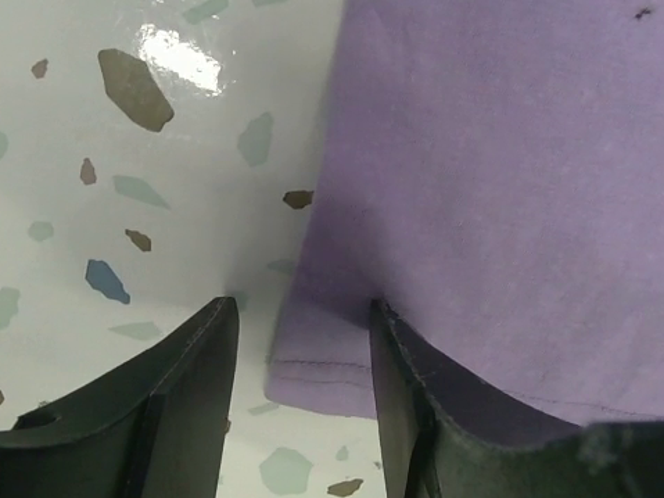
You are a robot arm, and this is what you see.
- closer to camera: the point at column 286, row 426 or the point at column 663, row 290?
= point at column 663, row 290
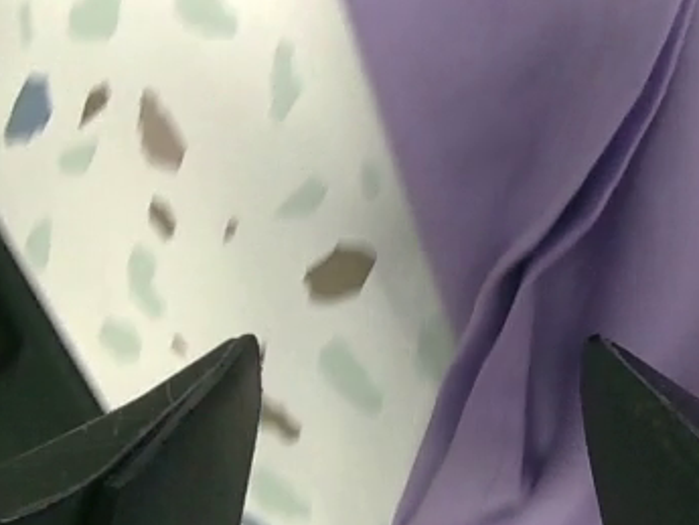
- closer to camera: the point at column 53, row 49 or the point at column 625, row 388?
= point at column 625, row 388
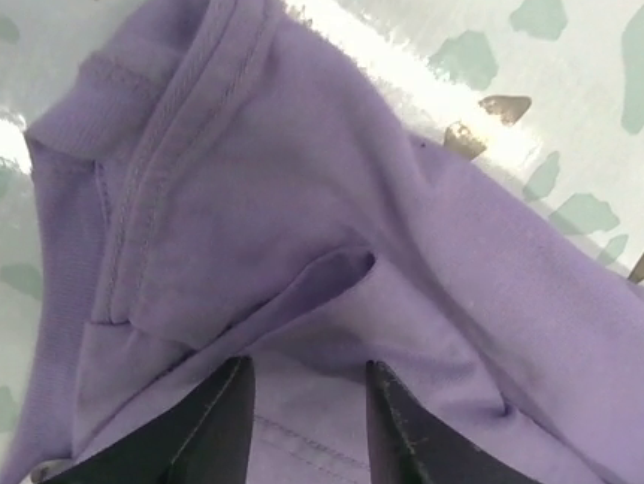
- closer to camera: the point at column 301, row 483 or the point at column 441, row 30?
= point at column 441, row 30
